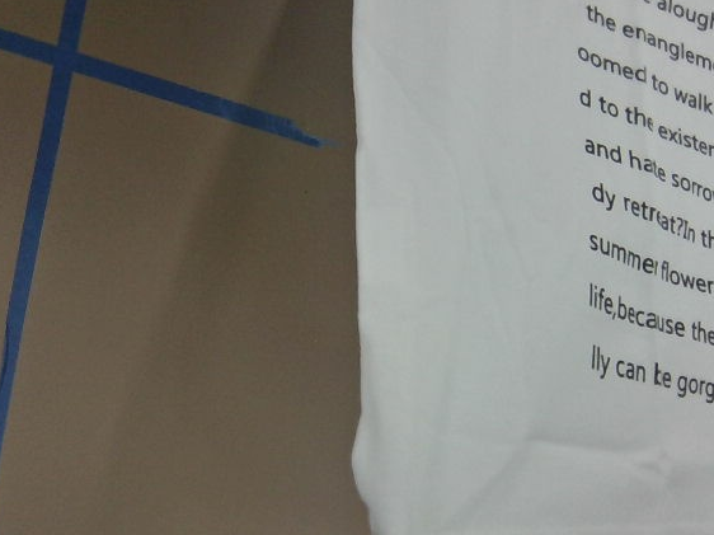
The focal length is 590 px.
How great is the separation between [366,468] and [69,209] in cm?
22.2

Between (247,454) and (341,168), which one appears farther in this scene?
(247,454)

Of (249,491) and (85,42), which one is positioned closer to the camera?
(85,42)

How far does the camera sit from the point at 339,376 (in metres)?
0.343

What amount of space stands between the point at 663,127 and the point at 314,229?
17.4 cm

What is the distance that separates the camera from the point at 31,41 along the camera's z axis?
0.956ft

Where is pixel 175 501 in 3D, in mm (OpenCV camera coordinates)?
(-103, 133, 336)

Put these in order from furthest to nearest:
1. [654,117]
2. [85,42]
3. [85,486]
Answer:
1. [85,486]
2. [85,42]
3. [654,117]

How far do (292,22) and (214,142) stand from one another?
2.91 inches

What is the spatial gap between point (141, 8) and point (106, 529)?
0.926 feet

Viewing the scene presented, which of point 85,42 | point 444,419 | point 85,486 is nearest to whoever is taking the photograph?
point 444,419

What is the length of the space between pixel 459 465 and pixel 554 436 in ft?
0.138

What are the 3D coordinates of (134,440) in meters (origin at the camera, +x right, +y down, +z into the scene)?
(-0.124, 0.096, 0.327)

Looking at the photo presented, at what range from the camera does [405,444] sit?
18.6 centimetres

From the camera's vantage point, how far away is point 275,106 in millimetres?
309

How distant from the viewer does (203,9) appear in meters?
0.296

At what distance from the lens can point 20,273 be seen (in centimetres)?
30.5

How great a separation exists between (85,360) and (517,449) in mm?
228

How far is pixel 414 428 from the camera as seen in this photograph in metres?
0.190

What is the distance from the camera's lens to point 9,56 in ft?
0.956

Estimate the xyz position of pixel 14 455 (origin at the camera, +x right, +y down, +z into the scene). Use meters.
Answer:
(-0.186, 0.102, 0.318)

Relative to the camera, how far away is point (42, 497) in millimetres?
323

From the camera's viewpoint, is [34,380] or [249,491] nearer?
[34,380]
